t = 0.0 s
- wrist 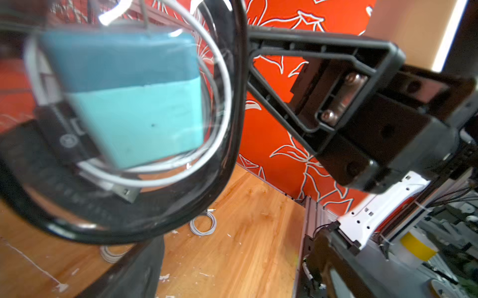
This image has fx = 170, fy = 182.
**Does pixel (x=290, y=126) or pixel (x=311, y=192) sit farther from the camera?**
pixel (x=311, y=192)

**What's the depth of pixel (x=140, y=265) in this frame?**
around 2.8 in

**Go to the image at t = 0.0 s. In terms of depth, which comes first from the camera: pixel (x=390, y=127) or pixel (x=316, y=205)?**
pixel (x=390, y=127)

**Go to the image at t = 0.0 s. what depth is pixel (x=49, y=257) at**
around 11.0 in

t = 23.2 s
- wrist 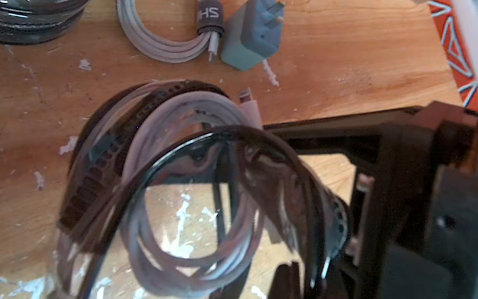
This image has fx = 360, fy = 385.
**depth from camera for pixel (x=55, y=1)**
around 7.7 in

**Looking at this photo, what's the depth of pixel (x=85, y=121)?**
around 9.0 in

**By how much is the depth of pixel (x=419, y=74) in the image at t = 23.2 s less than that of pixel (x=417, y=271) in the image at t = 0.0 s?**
4.3 in

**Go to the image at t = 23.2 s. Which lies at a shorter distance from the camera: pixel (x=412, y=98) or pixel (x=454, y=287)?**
pixel (x=454, y=287)

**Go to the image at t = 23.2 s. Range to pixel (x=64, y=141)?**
around 8.7 in

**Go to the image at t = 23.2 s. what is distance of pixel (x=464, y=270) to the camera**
around 3.3 in

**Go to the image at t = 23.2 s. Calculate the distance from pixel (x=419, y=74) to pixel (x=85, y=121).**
around 16.4 in

